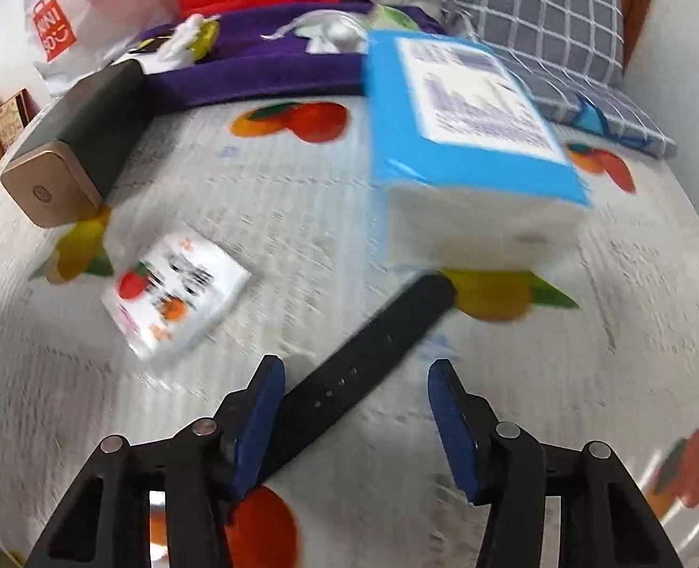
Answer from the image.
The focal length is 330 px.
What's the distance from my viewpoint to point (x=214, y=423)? 7.7 cm
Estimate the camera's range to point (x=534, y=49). 26.1 cm
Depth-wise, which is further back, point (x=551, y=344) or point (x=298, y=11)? Point (x=298, y=11)
